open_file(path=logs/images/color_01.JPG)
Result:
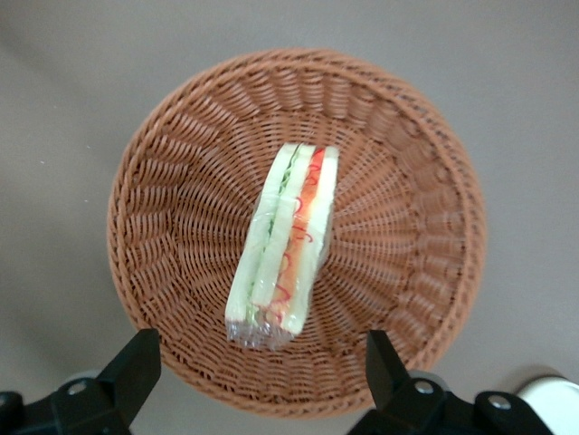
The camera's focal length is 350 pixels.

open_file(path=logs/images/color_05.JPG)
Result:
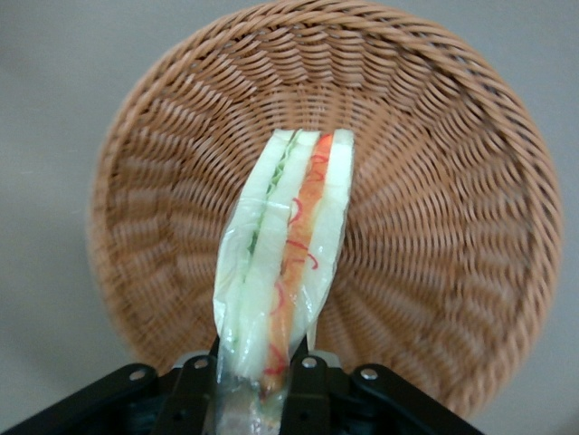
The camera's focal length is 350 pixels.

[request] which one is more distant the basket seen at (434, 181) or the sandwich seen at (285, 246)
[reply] The basket
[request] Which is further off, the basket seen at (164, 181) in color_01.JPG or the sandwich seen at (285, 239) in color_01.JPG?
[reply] The basket
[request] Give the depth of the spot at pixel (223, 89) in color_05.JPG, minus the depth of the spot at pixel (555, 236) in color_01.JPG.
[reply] -7.6 centimeters
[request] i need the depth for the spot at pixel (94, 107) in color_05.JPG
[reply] Approximately 27.6 centimeters
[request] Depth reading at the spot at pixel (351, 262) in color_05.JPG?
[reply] Approximately 25.9 centimeters
